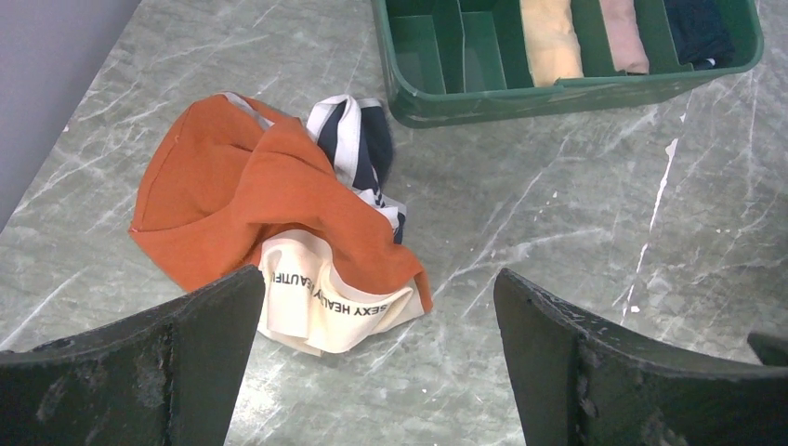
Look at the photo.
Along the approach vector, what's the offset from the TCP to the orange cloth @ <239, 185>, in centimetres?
approximately 12.3 centimetres
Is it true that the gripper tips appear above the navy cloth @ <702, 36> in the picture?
no
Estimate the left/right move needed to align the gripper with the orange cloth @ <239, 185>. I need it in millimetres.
left: 106 millimetres
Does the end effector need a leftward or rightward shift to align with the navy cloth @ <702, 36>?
right
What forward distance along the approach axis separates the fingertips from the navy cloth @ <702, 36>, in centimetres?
approximately 26.0 centimetres
